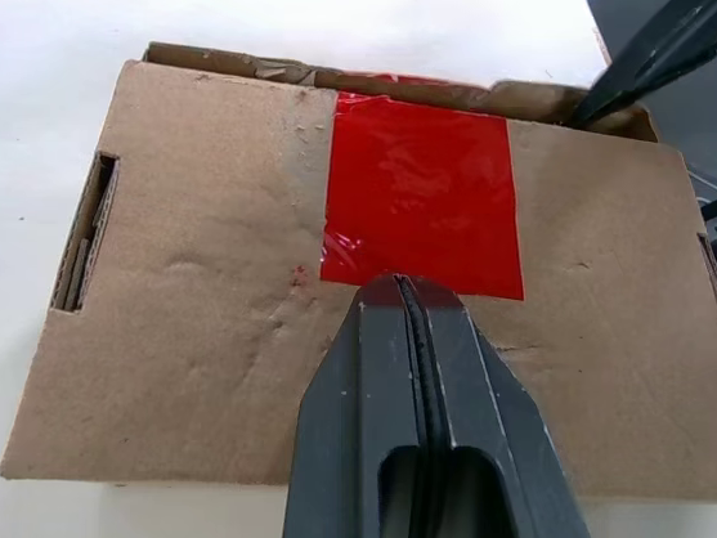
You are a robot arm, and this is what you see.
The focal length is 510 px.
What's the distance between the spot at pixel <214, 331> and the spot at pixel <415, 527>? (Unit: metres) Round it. Approx. 0.05 m
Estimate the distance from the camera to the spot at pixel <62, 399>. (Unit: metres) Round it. Approx. 0.09 m
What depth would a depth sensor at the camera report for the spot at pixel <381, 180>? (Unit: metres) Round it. Approx. 0.11 m
